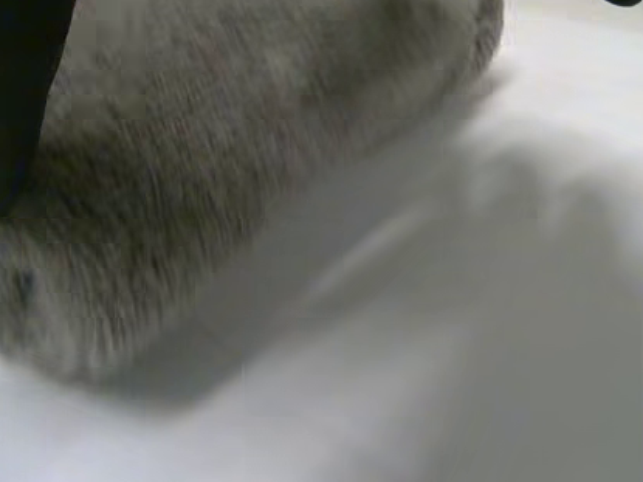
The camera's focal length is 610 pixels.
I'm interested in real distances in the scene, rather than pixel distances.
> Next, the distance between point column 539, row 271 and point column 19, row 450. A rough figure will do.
About 13 centimeters.
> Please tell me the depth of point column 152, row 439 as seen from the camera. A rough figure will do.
About 13 centimeters.
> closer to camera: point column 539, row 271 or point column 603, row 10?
Point column 539, row 271.
